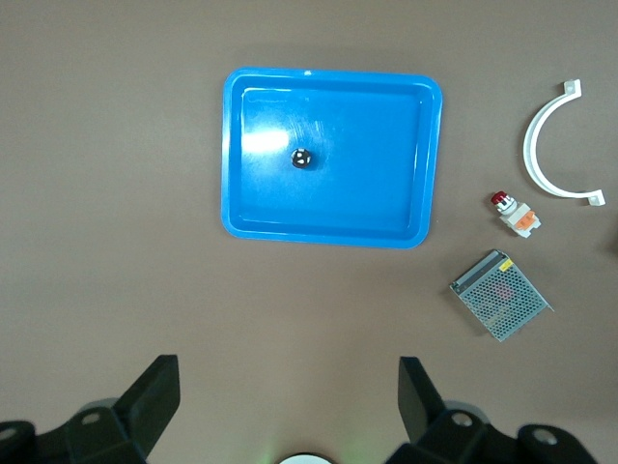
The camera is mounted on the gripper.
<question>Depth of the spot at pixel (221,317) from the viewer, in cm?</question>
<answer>Somewhere near 66.4 cm.</answer>
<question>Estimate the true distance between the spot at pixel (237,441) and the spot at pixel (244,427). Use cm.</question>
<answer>I'd say 3.4 cm.</answer>
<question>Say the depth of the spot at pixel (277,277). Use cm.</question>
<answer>It's roughly 64.7 cm from the lens.</answer>
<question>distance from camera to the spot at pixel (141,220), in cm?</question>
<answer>Somewhere near 64.0 cm.</answer>
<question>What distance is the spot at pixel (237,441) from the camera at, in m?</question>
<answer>I'd estimate 0.707 m.</answer>
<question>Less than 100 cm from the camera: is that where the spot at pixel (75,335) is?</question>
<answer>yes</answer>
